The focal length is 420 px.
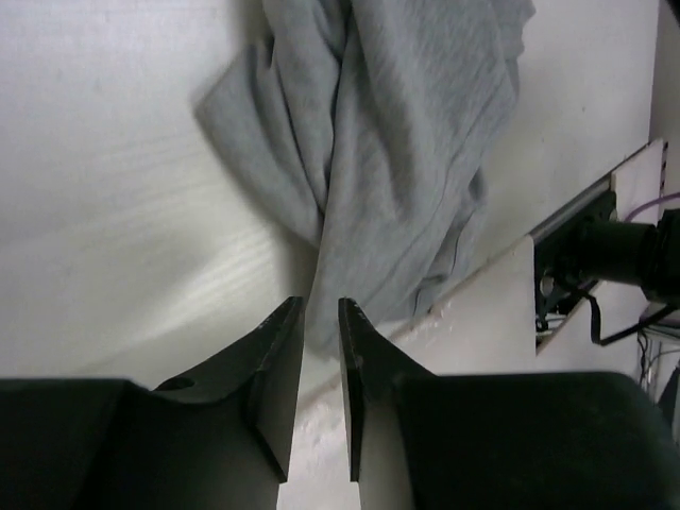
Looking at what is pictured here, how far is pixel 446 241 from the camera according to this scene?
237 millimetres

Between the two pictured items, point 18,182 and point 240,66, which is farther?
point 240,66

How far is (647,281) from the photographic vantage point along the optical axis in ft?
1.201

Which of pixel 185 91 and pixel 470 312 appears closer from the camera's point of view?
pixel 185 91

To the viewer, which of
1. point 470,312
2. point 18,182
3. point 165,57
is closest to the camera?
point 18,182

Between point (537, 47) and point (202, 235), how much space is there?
1.033 feet

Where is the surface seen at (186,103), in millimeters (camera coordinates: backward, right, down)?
(-162, -57, -62)

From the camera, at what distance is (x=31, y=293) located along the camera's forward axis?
139 millimetres

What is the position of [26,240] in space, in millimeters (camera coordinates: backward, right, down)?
(-136, -102, -7)

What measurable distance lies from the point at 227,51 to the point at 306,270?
0.347ft

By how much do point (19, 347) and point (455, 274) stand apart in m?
0.208

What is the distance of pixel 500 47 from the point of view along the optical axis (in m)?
0.215

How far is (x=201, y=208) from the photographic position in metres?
0.173

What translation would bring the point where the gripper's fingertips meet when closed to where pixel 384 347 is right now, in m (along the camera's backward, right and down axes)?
(0.055, 0.017, 0.003)

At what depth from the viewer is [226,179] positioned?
178 millimetres

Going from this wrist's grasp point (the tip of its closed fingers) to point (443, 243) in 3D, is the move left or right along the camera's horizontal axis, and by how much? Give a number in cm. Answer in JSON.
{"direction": "right", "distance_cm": 6.8}

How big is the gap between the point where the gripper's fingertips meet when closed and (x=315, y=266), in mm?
70

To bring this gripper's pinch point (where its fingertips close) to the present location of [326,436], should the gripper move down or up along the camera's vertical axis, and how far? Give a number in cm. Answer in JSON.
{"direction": "down", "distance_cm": 8.5}

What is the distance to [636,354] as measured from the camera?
69.3cm

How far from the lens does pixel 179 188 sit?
16.6 centimetres

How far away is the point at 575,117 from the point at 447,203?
268 mm

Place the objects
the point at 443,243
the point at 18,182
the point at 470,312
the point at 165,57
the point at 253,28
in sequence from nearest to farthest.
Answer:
the point at 18,182 → the point at 165,57 → the point at 253,28 → the point at 443,243 → the point at 470,312

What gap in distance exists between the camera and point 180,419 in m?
0.046

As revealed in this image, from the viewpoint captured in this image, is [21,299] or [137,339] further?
[137,339]

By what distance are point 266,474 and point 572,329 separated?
18.91 inches

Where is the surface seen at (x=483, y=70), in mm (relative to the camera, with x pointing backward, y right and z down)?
(-213, 79, -99)
